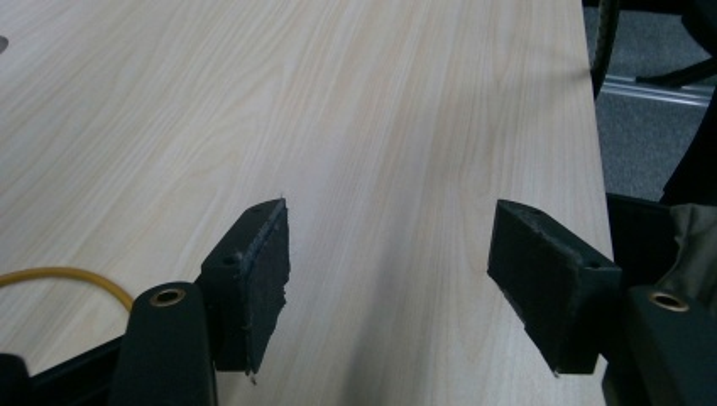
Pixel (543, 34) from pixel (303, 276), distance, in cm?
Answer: about 28.6 cm
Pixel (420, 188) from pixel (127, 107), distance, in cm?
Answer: about 23.1 cm
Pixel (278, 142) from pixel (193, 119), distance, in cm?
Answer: about 7.1 cm
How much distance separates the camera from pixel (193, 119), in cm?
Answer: about 26.9 cm
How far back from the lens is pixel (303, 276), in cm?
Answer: about 19.8 cm
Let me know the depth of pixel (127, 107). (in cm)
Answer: about 27.9 cm
